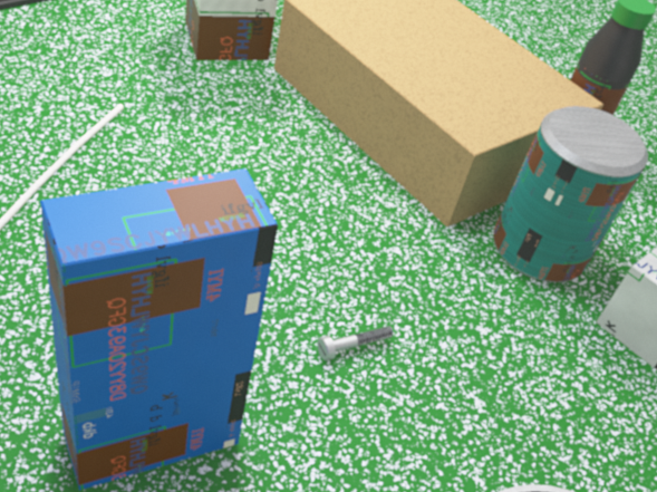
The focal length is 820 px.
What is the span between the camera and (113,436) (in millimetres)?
407

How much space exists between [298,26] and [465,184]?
210 millimetres

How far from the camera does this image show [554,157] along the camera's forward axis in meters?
0.547

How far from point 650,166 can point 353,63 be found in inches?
11.49

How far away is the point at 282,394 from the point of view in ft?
1.632

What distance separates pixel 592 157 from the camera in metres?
0.540

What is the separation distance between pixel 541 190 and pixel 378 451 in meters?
0.213

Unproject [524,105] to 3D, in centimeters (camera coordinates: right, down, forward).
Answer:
(15.2, -10.9, 64.5)

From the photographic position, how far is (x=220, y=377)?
1.347ft

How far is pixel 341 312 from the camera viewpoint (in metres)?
0.554

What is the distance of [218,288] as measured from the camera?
1.182 feet

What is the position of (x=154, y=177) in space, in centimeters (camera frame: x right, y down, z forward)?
(-13.1, -5.1, 61.7)

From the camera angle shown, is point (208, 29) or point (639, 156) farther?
point (208, 29)

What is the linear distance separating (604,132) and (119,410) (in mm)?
370

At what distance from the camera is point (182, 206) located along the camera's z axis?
34.5 centimetres
